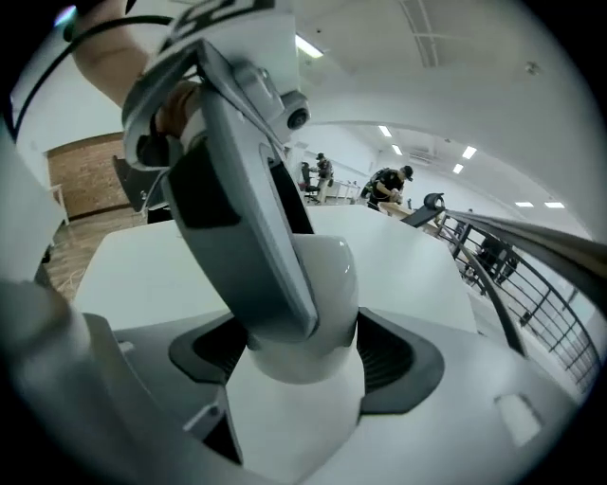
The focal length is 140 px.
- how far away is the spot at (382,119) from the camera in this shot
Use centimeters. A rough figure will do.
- Looks like 196 cm.
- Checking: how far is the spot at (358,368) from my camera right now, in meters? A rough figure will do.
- Estimated at 0.12 m.
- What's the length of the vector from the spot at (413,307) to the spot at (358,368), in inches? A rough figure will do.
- Somewhere around 6 in.
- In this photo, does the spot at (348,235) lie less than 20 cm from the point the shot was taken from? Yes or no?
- No
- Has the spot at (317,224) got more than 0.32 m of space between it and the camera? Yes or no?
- Yes
